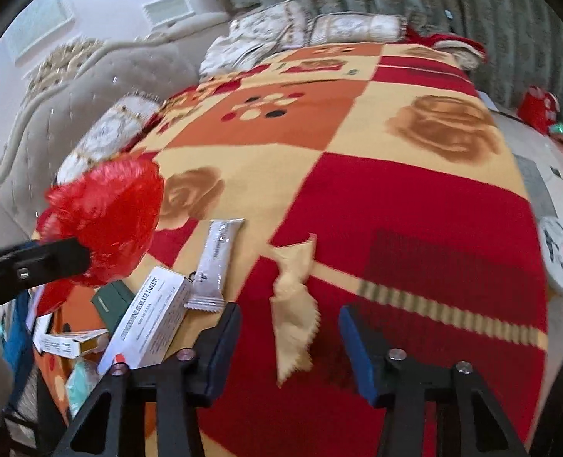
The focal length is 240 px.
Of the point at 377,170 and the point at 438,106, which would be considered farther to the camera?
the point at 438,106

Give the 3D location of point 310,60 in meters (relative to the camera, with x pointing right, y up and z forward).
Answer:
(0.081, 0.494, 0.566)

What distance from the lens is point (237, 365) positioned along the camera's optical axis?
13.0cm

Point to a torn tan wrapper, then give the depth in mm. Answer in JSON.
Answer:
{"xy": [294, 302], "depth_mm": 135}

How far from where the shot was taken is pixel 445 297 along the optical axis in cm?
11.9

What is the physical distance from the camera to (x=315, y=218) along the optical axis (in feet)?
0.614

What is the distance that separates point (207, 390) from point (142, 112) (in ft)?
4.044

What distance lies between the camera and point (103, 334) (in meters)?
0.157

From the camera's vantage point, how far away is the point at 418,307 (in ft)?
0.400

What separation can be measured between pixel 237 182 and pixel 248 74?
1.848 ft

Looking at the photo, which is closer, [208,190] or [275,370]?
[275,370]

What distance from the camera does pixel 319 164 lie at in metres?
0.229

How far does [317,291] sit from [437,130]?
0.786 feet

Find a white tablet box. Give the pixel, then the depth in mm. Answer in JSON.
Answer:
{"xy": [149, 318], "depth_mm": 148}

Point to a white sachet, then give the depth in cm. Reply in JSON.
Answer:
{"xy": [215, 264], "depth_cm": 17.1}

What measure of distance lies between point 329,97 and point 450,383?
390mm

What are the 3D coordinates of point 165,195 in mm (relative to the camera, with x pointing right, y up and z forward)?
(-153, 46, 287)

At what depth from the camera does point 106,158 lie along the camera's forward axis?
0.777 metres

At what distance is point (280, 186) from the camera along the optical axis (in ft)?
0.734

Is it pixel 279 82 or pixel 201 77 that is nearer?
pixel 279 82
